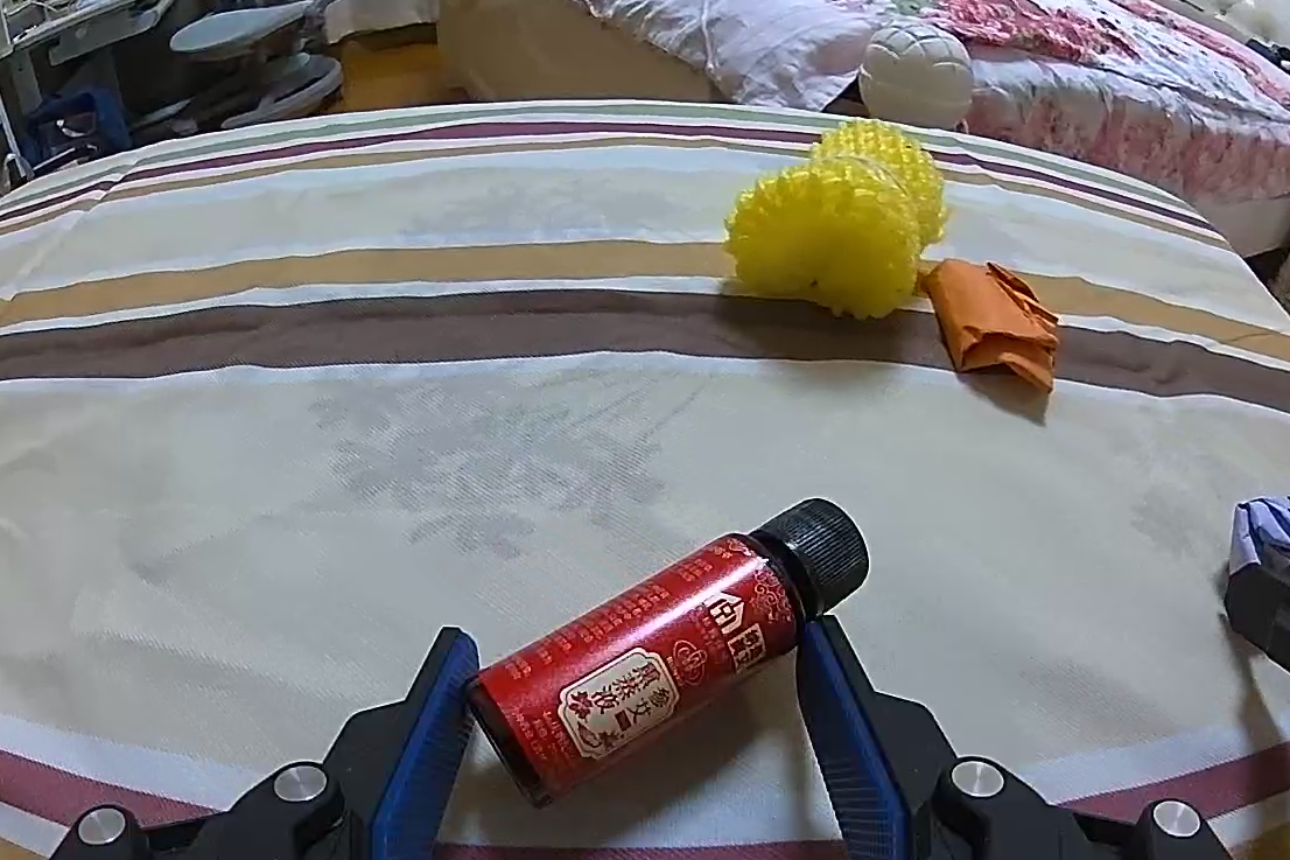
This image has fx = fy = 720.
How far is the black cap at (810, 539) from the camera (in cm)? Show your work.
Physical size ≈ 1.8 cm
Edges: (789, 508), (848, 594)
Apparent size = √((848 - 789)² + (594 - 508)²) = 104 px
Depth = focal length · physical size / apparent size = 720 · 1.8 / 104 = 12.5 cm
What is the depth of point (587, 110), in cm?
30.5
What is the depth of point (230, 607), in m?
0.132
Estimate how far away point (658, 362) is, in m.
0.185
